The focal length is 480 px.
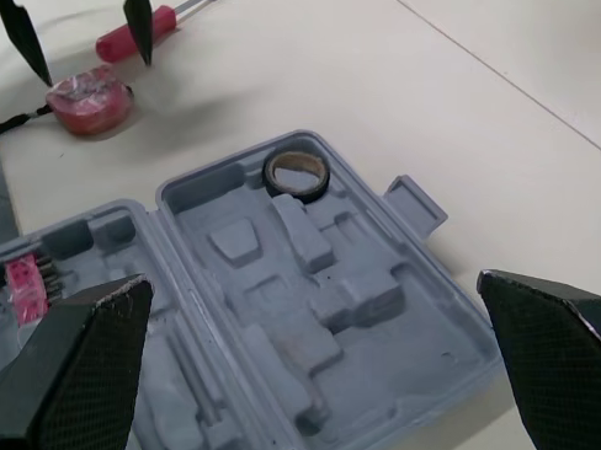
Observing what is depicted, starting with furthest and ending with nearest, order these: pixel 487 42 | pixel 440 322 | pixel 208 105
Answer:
pixel 487 42 → pixel 208 105 → pixel 440 322

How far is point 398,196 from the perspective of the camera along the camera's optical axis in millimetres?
294

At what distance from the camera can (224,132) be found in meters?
0.37

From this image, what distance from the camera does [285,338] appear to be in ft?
0.83

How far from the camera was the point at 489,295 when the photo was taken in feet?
0.33

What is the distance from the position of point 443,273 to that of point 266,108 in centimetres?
19.7

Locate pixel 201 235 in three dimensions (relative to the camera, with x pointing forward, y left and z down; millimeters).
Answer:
(299, 62, 7)

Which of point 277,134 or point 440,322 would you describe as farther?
point 277,134

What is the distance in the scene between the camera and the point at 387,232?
0.952 ft

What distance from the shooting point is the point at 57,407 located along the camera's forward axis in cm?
5.8

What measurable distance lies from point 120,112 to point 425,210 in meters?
0.24

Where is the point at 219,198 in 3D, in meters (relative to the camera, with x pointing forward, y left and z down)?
(0.318, 0.053, -0.017)

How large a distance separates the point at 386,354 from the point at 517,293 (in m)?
0.17

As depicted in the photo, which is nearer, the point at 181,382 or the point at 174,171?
the point at 181,382

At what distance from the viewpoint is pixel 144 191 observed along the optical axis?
0.33m

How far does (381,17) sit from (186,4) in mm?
189

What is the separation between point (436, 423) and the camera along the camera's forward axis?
0.748 ft

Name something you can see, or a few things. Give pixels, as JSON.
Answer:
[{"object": "red-handled screwdriver", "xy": [157, 27]}]
